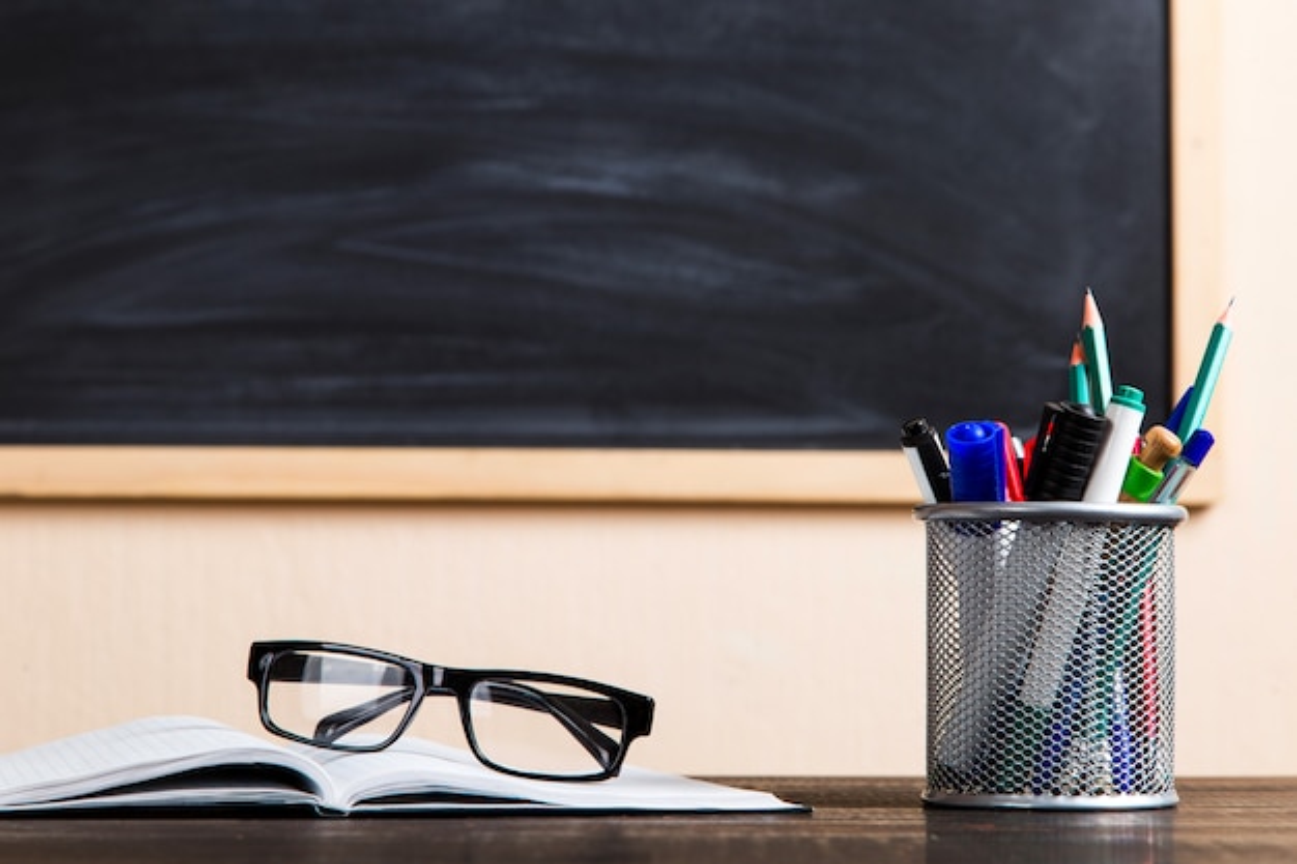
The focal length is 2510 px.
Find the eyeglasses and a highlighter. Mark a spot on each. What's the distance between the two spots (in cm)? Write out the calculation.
Eyeglasses: pixel (481, 695), depth ≈ 85.2 cm
Highlighter: pixel (1115, 446), depth ≈ 81.9 cm
Gap across the image ≈ 22.6 cm
Depth gap = 85.2 − 81.9 = 3.3 cm
Straight-line distance = √(gap across the image² + depth gap²) = √(22.6² + 3.3²) = 22.8 cm
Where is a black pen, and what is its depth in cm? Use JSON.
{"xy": [927, 461], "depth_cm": 84.5}
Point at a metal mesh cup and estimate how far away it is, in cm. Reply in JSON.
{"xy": [1051, 655], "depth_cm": 81.3}
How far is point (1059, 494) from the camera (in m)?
0.823
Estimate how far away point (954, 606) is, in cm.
83.9
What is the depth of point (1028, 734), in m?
0.809
